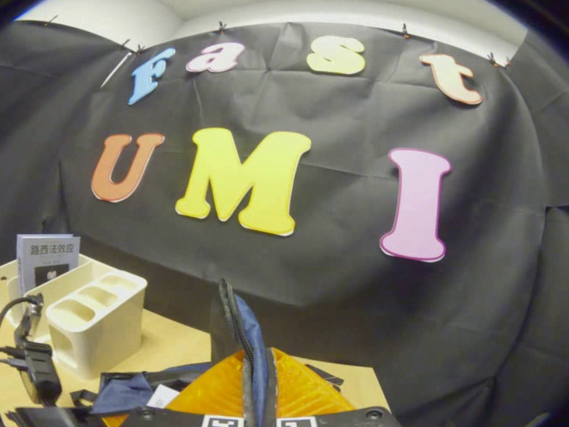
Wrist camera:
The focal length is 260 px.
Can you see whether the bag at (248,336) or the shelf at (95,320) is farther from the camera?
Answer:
the shelf
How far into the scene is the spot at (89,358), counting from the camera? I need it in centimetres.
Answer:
25.7 cm
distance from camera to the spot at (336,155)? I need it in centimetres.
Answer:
61.9 cm
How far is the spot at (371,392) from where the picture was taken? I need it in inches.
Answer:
17.4 in
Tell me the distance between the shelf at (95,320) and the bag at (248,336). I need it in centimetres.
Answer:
34.2 cm
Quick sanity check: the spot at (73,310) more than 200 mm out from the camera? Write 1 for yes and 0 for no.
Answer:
1
